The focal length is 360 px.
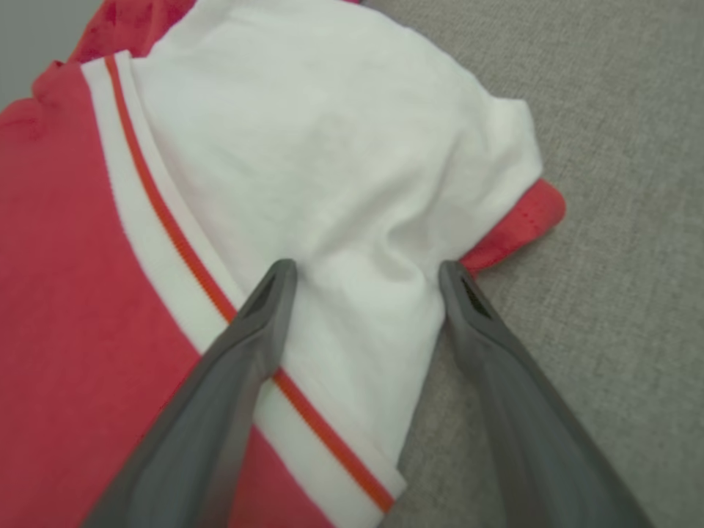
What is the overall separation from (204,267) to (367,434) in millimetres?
58

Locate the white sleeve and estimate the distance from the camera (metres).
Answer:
(328,147), 0.100 metres

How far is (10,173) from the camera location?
0.114 meters

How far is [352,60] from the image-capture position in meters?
0.104

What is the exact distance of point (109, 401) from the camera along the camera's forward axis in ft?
0.286

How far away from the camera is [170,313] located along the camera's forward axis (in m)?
0.092

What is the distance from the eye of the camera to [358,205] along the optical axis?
0.096 metres

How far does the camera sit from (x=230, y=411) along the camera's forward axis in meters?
0.067

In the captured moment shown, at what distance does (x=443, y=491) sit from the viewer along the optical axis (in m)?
0.079

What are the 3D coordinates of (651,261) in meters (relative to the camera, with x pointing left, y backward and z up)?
(-0.081, -0.094, 0.001)

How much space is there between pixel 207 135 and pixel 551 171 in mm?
106

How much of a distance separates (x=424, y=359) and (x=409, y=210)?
0.038 m

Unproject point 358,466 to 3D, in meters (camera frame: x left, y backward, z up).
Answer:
(-0.002, -0.079, -0.044)

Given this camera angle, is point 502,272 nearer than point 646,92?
Yes

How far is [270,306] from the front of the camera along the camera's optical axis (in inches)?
3.37

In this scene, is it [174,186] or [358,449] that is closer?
[358,449]

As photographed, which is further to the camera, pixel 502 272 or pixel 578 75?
pixel 578 75

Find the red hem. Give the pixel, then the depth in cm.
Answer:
(526,221), 9.3 cm

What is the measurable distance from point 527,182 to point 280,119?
0.070 meters
